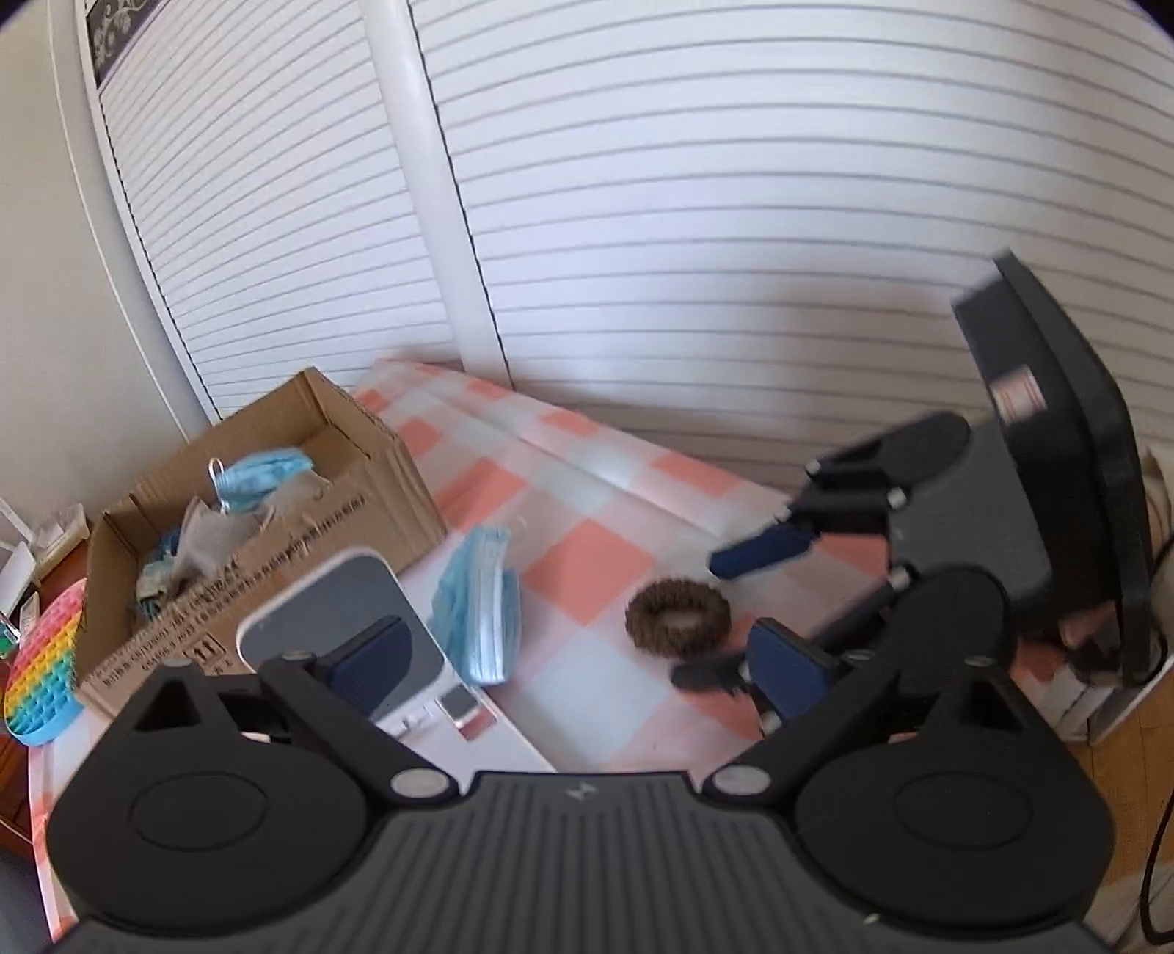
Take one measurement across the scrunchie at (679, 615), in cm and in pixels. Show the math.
Real size: about 5.0 cm
Edge pixels: (624, 622), (732, 614)
Size in pixels = sqrt((732 - 624)^2 + (622 - 614)^2) = 108 px
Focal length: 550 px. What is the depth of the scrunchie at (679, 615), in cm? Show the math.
Depth = focal length * real size / size in pixels = 550 * 5.0 / 108 = 25.5 cm
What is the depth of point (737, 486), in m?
0.322
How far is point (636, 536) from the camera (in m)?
0.307
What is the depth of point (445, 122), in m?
0.368
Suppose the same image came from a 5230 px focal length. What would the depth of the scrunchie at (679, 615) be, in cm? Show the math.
Depth = focal length * real size / size in pixels = 5230 * 5.0 / 108 = 242.1 cm
